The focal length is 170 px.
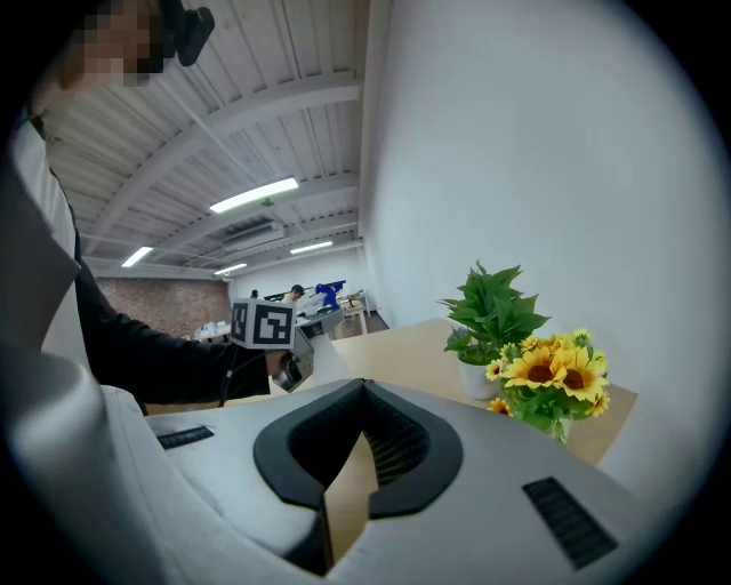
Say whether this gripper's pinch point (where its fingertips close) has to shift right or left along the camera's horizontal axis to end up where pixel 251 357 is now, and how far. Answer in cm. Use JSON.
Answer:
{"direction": "left", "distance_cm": 16.4}

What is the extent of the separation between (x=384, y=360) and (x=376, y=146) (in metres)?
2.112

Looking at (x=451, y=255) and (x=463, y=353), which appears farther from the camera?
(x=451, y=255)

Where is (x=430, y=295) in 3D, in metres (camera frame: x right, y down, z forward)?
(0.465, 0.034, 1.226)

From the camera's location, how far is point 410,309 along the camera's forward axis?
5.865 ft

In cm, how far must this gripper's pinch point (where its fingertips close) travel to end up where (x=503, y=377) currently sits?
21.4

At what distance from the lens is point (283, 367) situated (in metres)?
0.264

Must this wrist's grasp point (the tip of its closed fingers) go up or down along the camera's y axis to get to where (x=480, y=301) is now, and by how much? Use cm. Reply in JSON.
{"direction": "up", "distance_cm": 3.2}

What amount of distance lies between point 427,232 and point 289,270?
170.73 inches

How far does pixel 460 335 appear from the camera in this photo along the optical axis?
1.265ft

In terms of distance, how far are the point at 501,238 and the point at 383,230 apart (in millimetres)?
1905

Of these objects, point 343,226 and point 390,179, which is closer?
point 390,179

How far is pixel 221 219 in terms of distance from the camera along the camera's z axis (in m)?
2.669

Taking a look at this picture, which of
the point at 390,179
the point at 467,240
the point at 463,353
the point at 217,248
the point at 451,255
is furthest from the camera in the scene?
the point at 217,248

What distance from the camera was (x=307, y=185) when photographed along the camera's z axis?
2.774 metres

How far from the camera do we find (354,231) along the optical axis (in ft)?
14.986

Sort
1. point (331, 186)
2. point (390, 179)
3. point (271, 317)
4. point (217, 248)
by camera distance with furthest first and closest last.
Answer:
point (217, 248), point (331, 186), point (390, 179), point (271, 317)

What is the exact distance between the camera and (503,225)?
0.478m

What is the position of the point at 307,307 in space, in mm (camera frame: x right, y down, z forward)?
(-116, 34, 328)

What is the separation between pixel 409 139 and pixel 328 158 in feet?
6.483

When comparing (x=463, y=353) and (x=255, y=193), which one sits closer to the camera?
(x=463, y=353)

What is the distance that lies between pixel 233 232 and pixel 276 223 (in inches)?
48.80

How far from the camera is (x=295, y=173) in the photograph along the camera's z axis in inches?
96.81

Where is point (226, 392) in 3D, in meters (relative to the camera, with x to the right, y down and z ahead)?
(-0.209, 0.152, 0.194)

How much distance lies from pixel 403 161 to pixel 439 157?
0.516 metres

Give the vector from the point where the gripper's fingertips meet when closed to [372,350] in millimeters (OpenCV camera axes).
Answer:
(35, 214, 643)

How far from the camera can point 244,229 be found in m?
3.627
